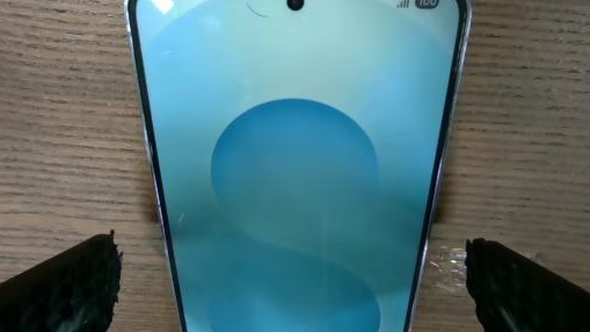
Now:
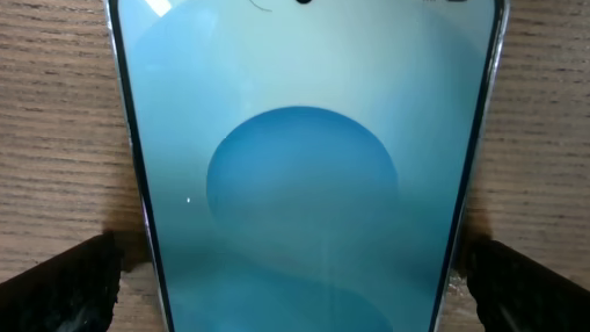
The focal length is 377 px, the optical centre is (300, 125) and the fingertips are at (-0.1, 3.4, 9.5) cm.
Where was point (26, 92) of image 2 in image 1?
[52, 86]
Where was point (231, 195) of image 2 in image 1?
[232, 177]
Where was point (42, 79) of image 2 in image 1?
[66, 74]
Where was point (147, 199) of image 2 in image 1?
[159, 180]
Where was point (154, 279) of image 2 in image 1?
[164, 254]
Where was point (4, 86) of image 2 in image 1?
[33, 80]
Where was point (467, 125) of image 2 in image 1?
[440, 116]
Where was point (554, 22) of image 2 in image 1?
[516, 26]
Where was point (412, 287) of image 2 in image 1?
[394, 262]
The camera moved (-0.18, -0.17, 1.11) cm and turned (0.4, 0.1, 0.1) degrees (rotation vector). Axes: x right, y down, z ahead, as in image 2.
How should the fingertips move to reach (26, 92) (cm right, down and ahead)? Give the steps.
Match in image 1: (52, 86)
Lens distortion: small
With the camera's turn undone = (52, 86) rotated by (-0.4, -0.1, -0.1) degrees = (51, 89)
Disparity in x = 51 - 26 = 25 px
Pixels from centre = 51 - 300 = -249 px
Depth = (focal length * move right - pixels from centre * move ahead) / disparity = (377 * (-0.18) - (-249) * 1.11) / 25 = (-67.86 - (-276.39)) / 25 = 208.53 / 25 = 8.3 cm
Right of the camera = (x - centre x) * depth / focal length = (26 - 300) * 8.3 / 377 = -6.0 cm
Down from the camera = (y - centre y) * depth / focal length = (92 - 125) * 8.3 / 377 = -0.7 cm
From the fingertips = (right, down, depth) - fingertips = (-6.0, -0.7, 8.3) - (-0.1, 3.4, 9.5) = (-5.9, -4.1, -1.2) cm
Would the fingertips close on that exact spot? no
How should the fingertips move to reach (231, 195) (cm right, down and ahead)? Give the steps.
Match in image 1: (232, 177)
Lens distortion: small
With the camera's turn undone = (232, 177) rotated by (-0.4, -0.1, -0.1) degrees = (231, 180)
Disparity in y = 180 - 195 = -15 px
Pixels from centre = 180 - 125 = 55 px
Depth = (focal length * move down - pixels from centre * move ahead) / disparity = (377 * (-0.17) - 55 * 1.11) / (-15) = (-64.09 - 61.05) / (-15) = -125.14 / (-15) = 8.3 cm
Right of the camera = (x - centre x) * depth / focal length = (231 - 300) * 8.3 / 377 = -1.5 cm
Down from the camera = (y - centre y) * depth / focal length = (195 - 125) * 8.3 / 377 = 1.5 cm
From the fingertips = (right, down, depth) - fingertips = (-1.5, 1.5, 8.3) - (-0.1, 3.4, 9.5) = (-1.4, -1.9, -1.2) cm
Would the fingertips close on that exact spot? no
